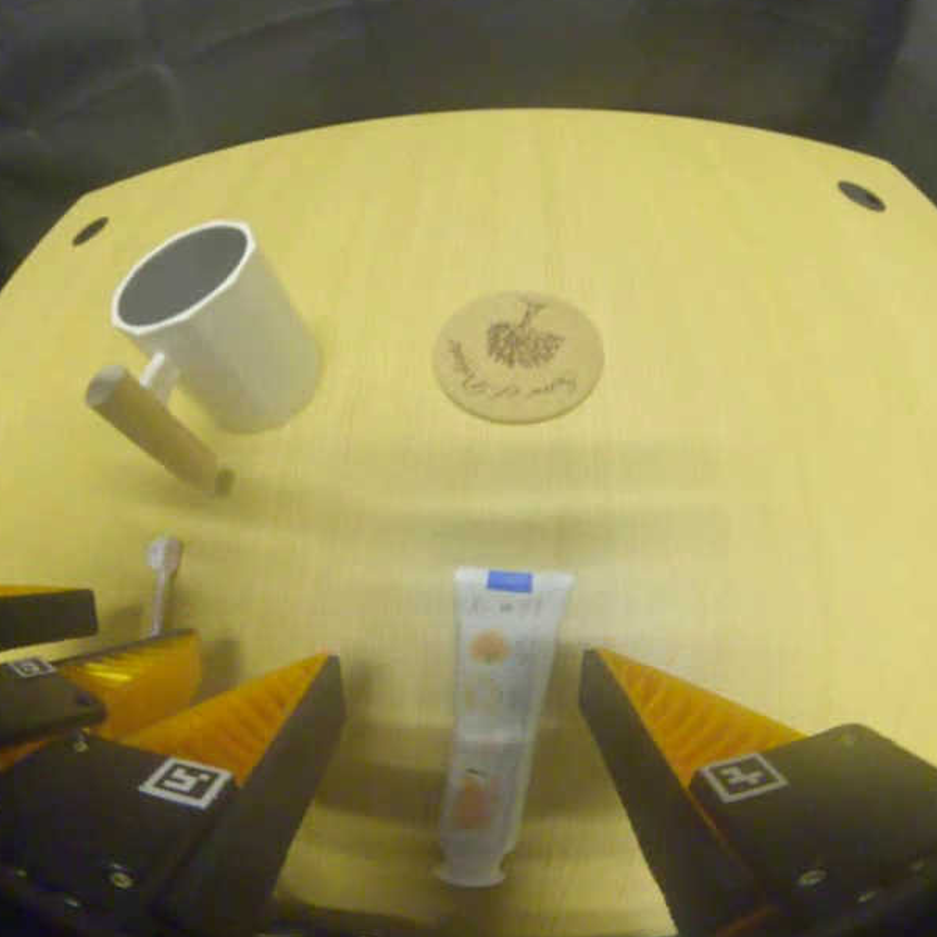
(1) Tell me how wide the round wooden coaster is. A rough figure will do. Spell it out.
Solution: Three inches
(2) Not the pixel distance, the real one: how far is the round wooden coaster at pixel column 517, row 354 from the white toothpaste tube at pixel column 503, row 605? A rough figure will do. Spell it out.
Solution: Six inches
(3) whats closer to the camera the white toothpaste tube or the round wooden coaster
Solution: The white toothpaste tube
